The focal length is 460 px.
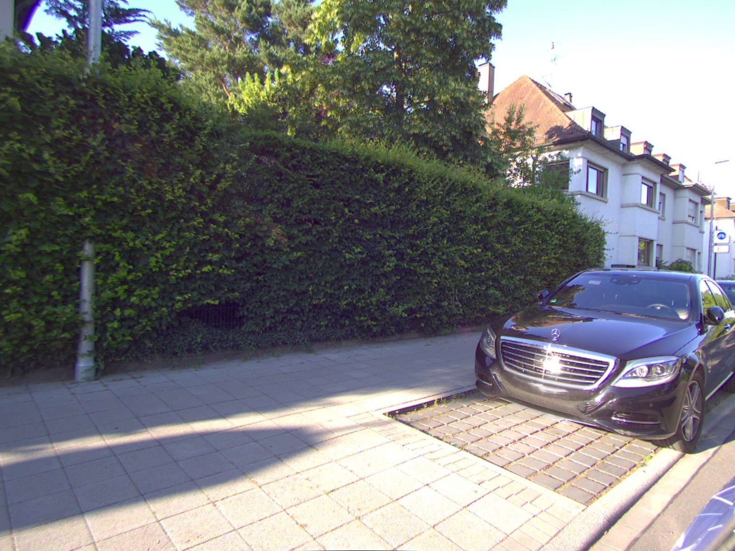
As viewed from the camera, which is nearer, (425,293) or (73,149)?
(73,149)

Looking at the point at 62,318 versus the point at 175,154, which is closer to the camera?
the point at 62,318

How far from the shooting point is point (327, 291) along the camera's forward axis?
21.9ft

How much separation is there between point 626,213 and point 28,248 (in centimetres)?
2504

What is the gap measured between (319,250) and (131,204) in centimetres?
251

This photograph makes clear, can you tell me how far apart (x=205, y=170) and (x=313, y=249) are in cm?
182

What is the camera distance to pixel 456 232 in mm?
8408

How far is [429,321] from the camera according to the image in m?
8.40

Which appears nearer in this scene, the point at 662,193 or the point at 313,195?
the point at 313,195

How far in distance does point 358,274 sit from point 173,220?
9.21 ft

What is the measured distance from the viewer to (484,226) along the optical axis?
9029 mm

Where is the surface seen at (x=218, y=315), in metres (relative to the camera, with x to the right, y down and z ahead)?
(-2.02, 0.52, 6.17)

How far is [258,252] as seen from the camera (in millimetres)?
5985

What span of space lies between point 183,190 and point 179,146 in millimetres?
465

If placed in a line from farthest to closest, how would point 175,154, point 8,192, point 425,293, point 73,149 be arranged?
point 425,293 → point 175,154 → point 73,149 → point 8,192

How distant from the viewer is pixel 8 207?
13.4 ft

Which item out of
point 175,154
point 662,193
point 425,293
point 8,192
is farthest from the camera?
point 662,193

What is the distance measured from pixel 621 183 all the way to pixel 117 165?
23887 millimetres

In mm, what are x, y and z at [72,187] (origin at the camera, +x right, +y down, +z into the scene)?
(-2918, -843, 4457)

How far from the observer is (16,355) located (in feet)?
14.2

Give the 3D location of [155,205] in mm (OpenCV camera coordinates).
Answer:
(-2328, -743, 4963)

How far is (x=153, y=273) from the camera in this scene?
16.6ft

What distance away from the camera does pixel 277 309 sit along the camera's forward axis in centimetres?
631
